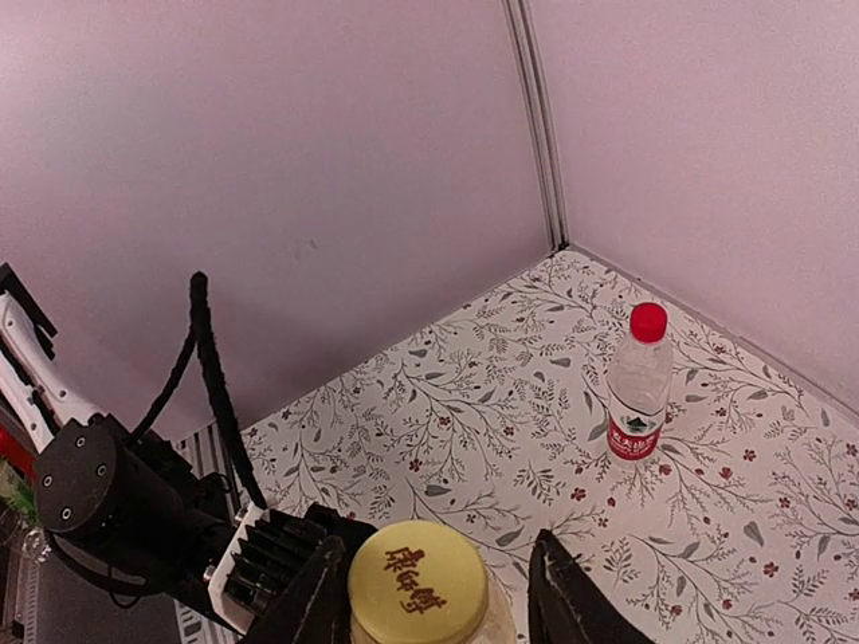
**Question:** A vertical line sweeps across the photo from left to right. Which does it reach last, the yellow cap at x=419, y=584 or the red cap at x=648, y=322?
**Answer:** The red cap

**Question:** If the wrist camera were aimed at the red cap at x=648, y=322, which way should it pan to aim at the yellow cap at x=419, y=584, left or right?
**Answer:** Left

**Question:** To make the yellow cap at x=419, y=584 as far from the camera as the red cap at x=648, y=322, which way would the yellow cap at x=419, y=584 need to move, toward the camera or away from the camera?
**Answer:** Away from the camera

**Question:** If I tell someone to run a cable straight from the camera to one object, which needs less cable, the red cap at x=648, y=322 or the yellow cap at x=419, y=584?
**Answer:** The yellow cap

